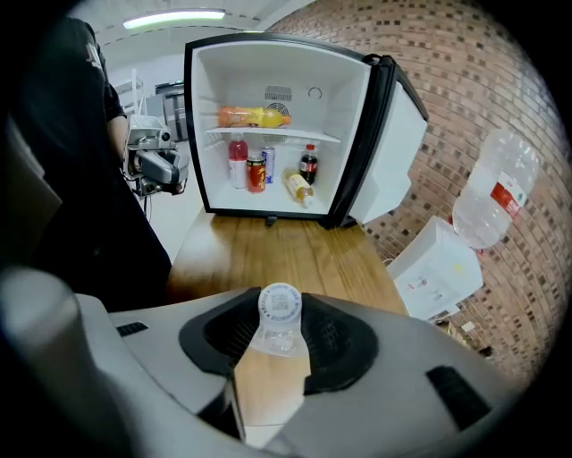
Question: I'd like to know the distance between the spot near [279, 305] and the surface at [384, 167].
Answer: 16.1 in

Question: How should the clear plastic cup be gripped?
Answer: Gently, to avoid crushing it.

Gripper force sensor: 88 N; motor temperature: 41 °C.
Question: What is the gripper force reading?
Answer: The gripper force reading is 88 N.

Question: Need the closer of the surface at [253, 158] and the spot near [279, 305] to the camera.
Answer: the spot near [279, 305]

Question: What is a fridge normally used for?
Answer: It is used to keep food and drinks cold.

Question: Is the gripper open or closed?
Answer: The gripper is partly open, with a clear plastic object between its fingers.

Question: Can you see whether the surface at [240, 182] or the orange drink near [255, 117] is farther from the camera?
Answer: the surface at [240, 182]

